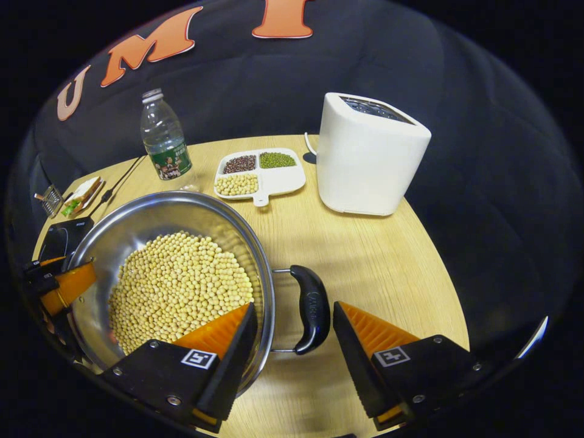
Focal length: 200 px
Could you work out the distance between the desk located at [376, 267] and the pot located at [175, 274]?

roughly 22.9 cm

What is the depth value of the pot located at [175, 274]?

Maybe 18.3 cm.

Depth reading at point [135, 154]?

It's about 48.0 cm away.

distance camera the desk located at [376, 267]

About 20.4 cm.

I'd like to know the distance between point [219, 232] and point [135, 154].

Looks like 61.2 cm.

From where the camera stands, is point [377, 322] or point [239, 176] closer?

Point [377, 322] is the nearer one.

Please compare point [402, 99] and point [219, 232] and say which is nearer to the camera.

Point [219, 232], I think.

From where the camera stands, is point [156, 297] or point [328, 179] closer?

It looks like point [156, 297] is nearer.

